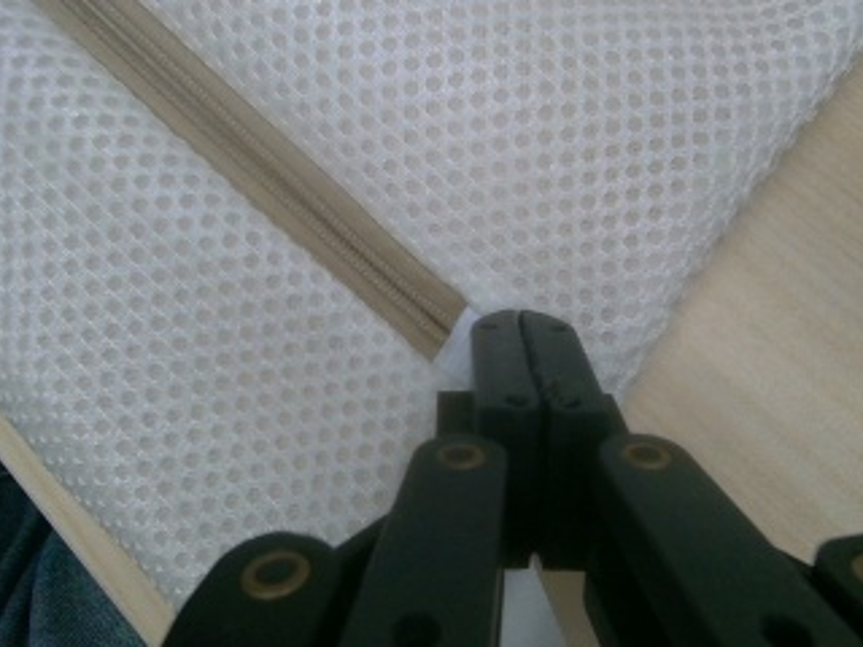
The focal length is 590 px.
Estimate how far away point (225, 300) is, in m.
0.095
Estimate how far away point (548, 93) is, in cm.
9.7
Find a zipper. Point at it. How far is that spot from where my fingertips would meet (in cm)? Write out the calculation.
Where the fingertips would meet: at (509, 357), depth ≈ 11.2 cm
Zipper: at (257, 168), depth ≈ 9.9 cm
Ahead = object depth − fingertip depth = 9.9 − 11.2 = -1.3 cm
Right of the fingertips ≈ -4.4 cm
Down from the fingertips ≈ -3.3 cm
Distance = √(ahead² + right² + down²) = √((-1.3)² + (-4.4)² + (-3.3)²) = 5.7 cm
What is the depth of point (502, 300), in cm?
9.4
